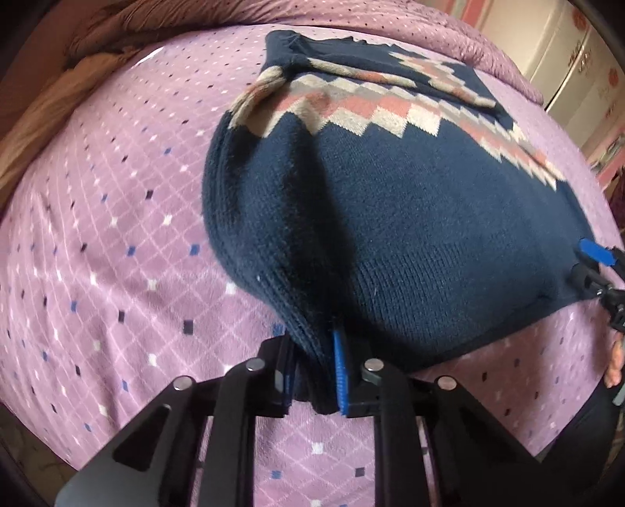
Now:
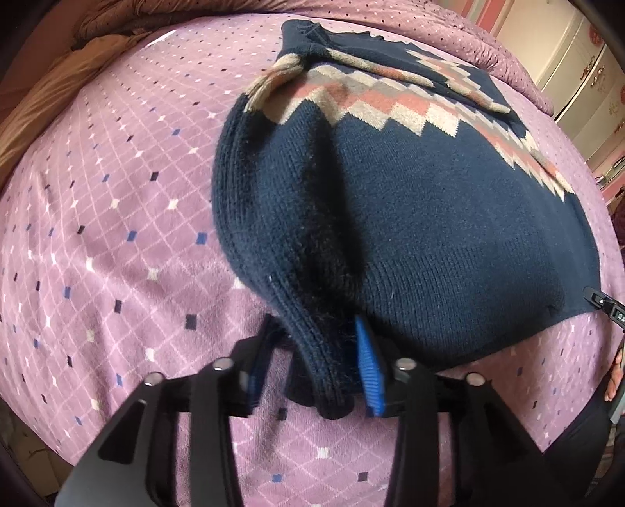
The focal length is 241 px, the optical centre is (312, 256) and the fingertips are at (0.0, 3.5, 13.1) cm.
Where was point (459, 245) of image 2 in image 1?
[441, 242]
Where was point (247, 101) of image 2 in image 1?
[231, 118]
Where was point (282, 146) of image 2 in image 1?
[265, 157]
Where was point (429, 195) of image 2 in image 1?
[410, 195]
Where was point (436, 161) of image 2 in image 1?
[417, 161]
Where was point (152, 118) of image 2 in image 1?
[144, 138]
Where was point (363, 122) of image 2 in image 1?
[344, 129]
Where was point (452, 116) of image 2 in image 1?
[433, 115]
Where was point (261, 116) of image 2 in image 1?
[245, 131]
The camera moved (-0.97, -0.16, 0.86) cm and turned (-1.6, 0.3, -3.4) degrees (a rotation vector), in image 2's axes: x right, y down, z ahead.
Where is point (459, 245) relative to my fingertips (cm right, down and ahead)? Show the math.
Same point in image 1: (441, 242)
Lens distortion: too large to triangulate
Depth by eye ≈ 13.7 cm
Right of the camera ≈ 9.6 cm
Down from the camera ≈ -0.7 cm
Offset = (right, down, depth) − fingertips = (9.6, -0.7, 13.7) − (0.0, 3.5, 13.1) = (9.6, -4.2, 0.6) cm
Would closing now pinch that exact spot? no
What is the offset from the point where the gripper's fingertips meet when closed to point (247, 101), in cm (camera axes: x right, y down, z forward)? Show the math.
Same point in image 1: (231, 118)
Lens distortion: too large to triangulate
Depth by eye ≈ 14.1 cm
Right of the camera ≈ -4.6 cm
Down from the camera ≈ -11.0 cm
Offset = (right, down, depth) − fingertips = (-4.6, -11.0, 14.1) − (0.0, 3.5, 13.1) = (-4.6, -14.5, 1.0) cm
Would closing now pinch that exact spot? no
